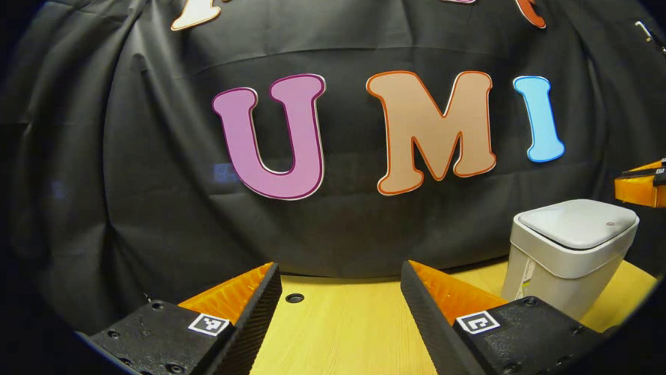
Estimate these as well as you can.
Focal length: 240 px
**Question:** Guess how far the spot at pixel (504, 15) is from the lens. Measure in cm. Just the number.
**Answer:** 41.3

**Question:** How far is the spot at pixel (355, 230) from where the picture was taken (cm)? Just the number.
**Answer:** 56.3

**Question:** Can you tell how far the spot at pixel (424, 74) is from the camera (cm)? Just the number.
**Answer:** 46.6

**Question:** In this picture, how far from the camera is the spot at pixel (147, 72) (cm)? Just the number.
**Answer:** 46.5

**Question:** Depth reading at the spot at pixel (328, 205) (cm)? Just the number.
**Answer:** 54.6

